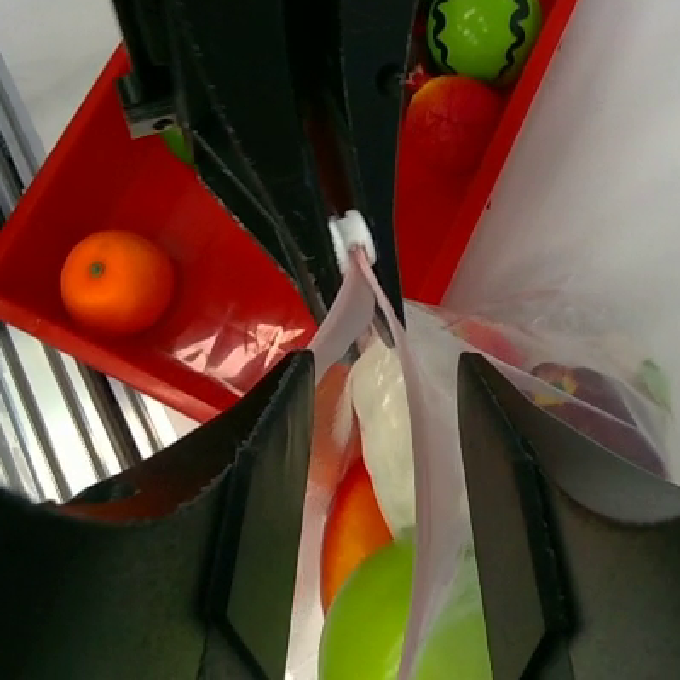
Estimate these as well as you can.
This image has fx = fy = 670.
Prompt: Figure out whether the red tray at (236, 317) lies left or right of the hand.
Response: Left

Prompt: Ignoring left-right and up-down, how far ahead of the fingers along the gripper's pointing direction is the red tray (cm)? Round it.
Response: 21 centimetres

